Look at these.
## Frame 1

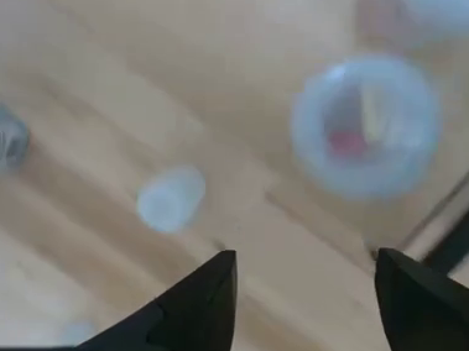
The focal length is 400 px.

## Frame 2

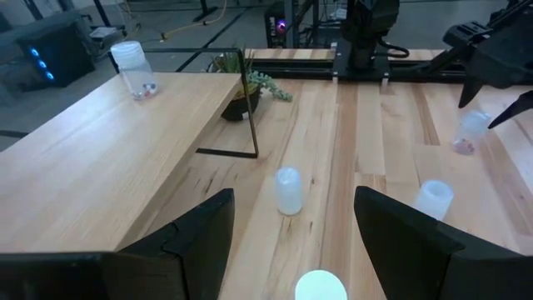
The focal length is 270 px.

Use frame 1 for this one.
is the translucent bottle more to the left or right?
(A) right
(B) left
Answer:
(A)
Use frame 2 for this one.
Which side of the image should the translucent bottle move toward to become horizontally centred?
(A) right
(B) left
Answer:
(A)
